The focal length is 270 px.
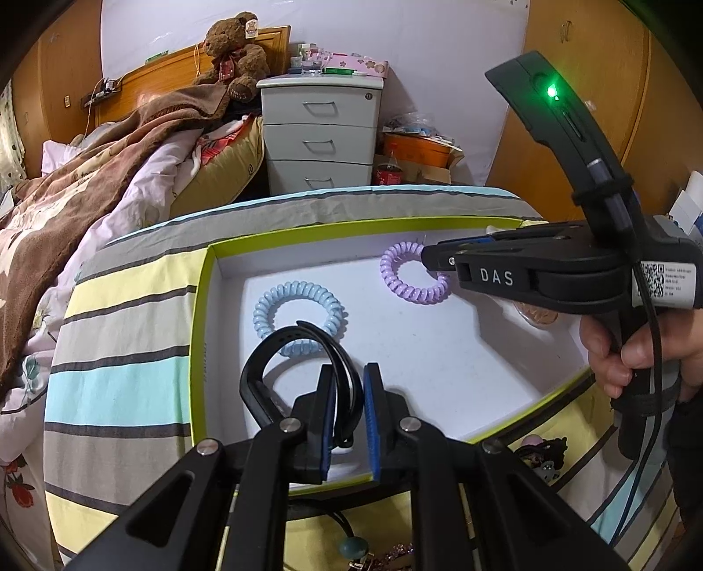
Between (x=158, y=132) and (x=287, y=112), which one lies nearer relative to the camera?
(x=158, y=132)

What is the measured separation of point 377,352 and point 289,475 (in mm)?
101

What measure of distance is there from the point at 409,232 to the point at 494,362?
11.5cm

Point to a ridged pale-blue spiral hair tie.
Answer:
(299,314)

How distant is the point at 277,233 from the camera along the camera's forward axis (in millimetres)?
173

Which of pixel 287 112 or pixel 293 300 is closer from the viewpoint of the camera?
pixel 293 300

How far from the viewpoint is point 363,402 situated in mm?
117

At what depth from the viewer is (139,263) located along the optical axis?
196 mm

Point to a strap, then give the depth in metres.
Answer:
(255, 359), 0.128 metres

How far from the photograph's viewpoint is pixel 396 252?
0.667ft

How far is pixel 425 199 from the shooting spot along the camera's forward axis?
0.28 meters

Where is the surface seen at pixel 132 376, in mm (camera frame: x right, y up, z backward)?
(-142, -49, -132)

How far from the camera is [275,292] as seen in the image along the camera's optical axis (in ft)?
0.56

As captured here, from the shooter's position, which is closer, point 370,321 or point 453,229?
point 370,321

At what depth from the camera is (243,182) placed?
77.0cm

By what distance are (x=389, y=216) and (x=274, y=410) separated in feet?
0.67

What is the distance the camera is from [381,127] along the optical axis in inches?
40.29

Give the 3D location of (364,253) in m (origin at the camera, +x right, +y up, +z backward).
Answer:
(0.013, 0.037, -0.203)

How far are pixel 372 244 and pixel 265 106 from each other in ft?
2.70
